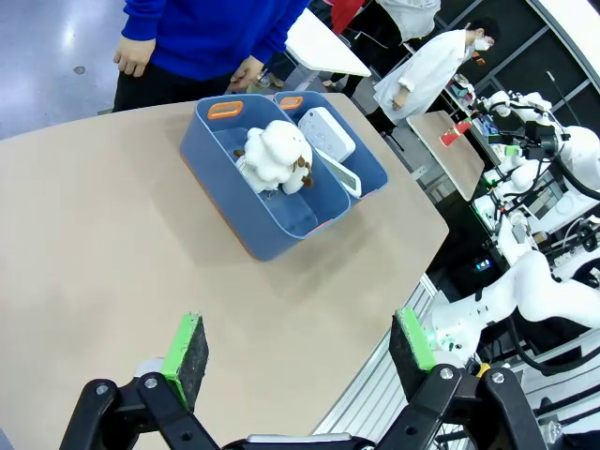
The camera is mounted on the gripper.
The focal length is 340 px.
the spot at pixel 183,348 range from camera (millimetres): 111
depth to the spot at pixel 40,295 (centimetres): 31.1
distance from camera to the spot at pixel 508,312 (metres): 0.830
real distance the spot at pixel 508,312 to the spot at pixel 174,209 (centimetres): 89.9
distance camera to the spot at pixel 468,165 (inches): 88.8
